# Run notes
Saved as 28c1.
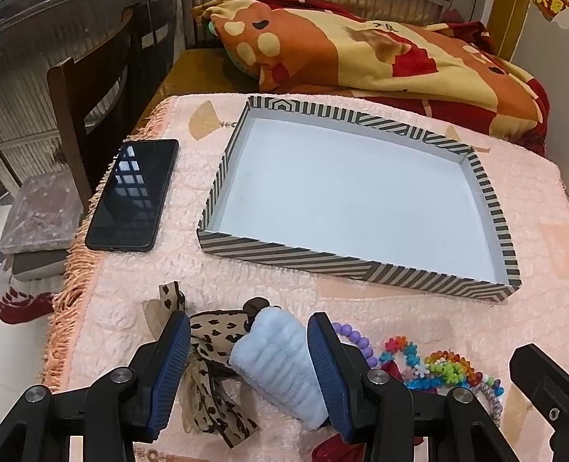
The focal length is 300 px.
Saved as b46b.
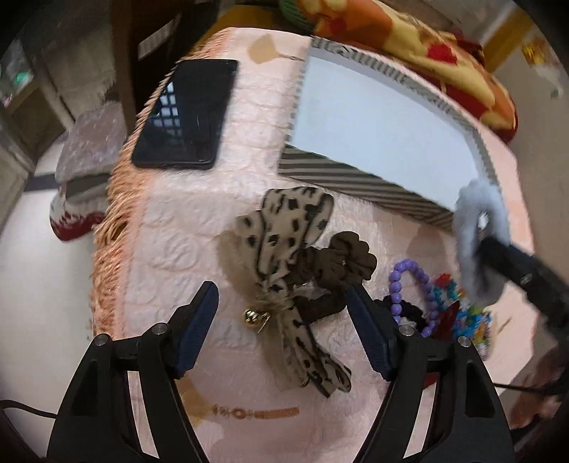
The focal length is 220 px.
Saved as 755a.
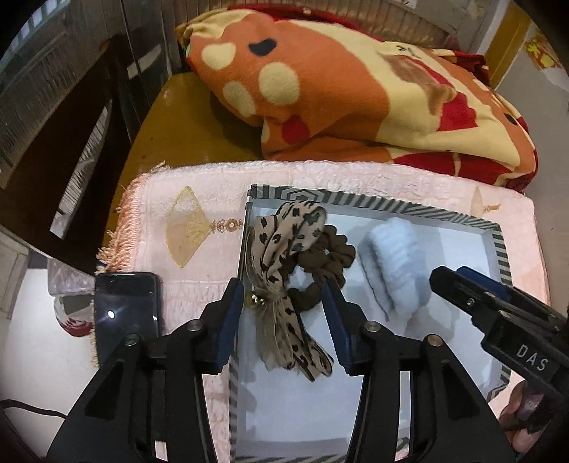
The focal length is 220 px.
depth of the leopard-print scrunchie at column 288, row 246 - 6 inches.
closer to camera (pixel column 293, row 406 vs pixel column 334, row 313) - Pixel column 334, row 313.
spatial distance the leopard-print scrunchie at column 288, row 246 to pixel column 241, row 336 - 3 inches.
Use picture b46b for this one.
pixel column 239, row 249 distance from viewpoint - 5 inches.
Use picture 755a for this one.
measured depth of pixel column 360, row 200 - 7 inches.
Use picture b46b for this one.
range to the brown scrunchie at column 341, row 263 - 5 inches.
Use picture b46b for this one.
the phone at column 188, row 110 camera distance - 6 inches.
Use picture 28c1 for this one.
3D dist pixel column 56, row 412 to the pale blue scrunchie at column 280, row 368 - 5 inches.
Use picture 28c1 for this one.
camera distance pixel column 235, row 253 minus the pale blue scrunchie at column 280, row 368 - 4 inches.
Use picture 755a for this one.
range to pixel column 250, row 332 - 6 inches.
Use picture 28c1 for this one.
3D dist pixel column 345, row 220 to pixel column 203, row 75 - 15 inches.
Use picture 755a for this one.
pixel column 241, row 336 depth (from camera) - 6 inches.
